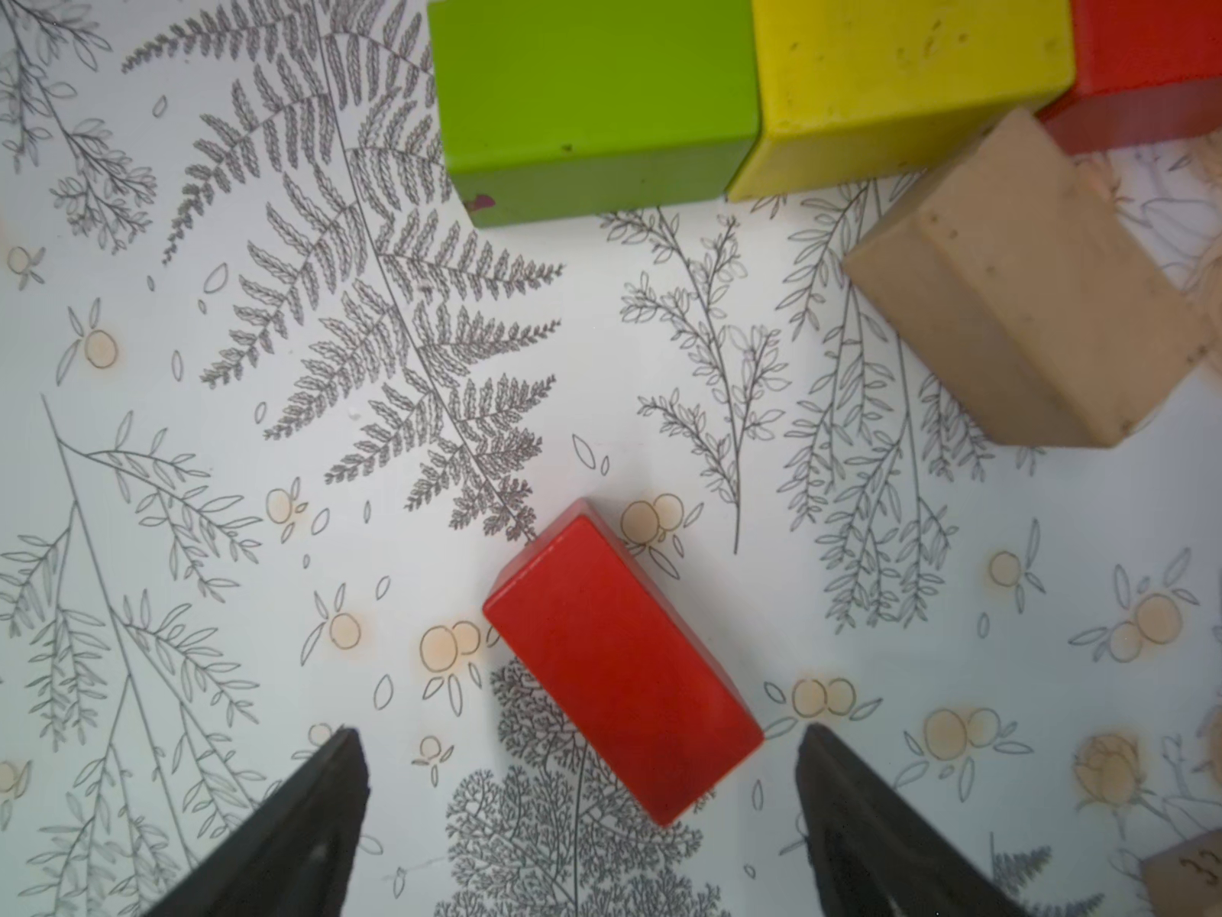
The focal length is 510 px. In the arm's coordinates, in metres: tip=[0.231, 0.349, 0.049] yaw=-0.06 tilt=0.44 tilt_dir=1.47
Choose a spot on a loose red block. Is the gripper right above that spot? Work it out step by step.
Loose red block: at (619, 660)
Going straight down, the gripper lands at: (576, 719)
Error right in the image ≈ 0.008 m
Error up in the image ≈ 0.012 m
Image right, in the arm's axes = (cos(yaw), sin(yaw)) = (cos(-0.06), sin(-0.06)) = (0.998, -0.060)
Image up, in the arm's axes = (-sin(yaw), cos(yaw)) = (0.060, 0.998)
Move = error right × image right + error up × image up = 0.008 × (0.998, -0.060) + 0.012 × (0.060, 0.998) = (0.009, 0.011) m
New position = tip + move = (0.231, 0.349) + (0.009, 0.011) = (0.240, 0.360) m
Distance to move = √(0.009² + 0.011²) = 0.014 m
Lined up (within 0.02 m)? 0.014 < 0.02, so yes
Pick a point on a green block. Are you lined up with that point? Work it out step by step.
Green block: at (587, 102)
Going straight down, the gripper lands at: (576, 719)
Error right in the image ≈ 0.000 m
Error up in the image ≈ 0.114 m
Image right, in the arm's axes = (cos(yaw), sin(yaw)) = (cos(-0.06), sin(-0.06)) = (0.998, -0.060)
Image up, in the arm's axes = (-sin(yaw), cos(yaw)) = (0.060, 0.998)
Move = error right × image right + error up × image up = 0.000 × (0.998, -0.060) + 0.114 × (0.060, 0.998) = (0.007, 0.114) m
New position = tip + move = (0.231, 0.349) + (0.007, 0.114) = (0.238, 0.463) m
Distance to move = √(0.007² + 0.114²) = 0.114 m
Lined up (within 0.02 m)? 0.114 ≥ 0.02, so no
